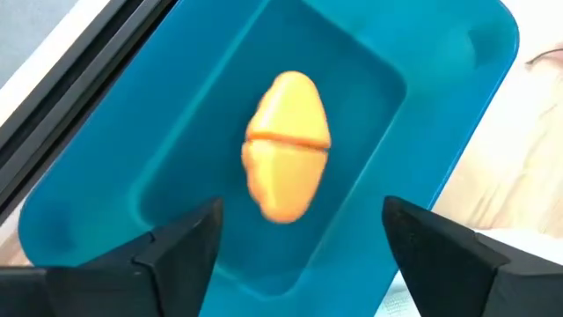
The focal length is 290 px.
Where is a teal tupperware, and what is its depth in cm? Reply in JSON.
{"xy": [133, 177], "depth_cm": 15.5}
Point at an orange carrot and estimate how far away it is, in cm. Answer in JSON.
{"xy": [286, 145], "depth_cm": 13.5}
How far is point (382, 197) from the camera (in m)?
0.150
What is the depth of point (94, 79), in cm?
14.8
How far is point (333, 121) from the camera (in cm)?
18.0
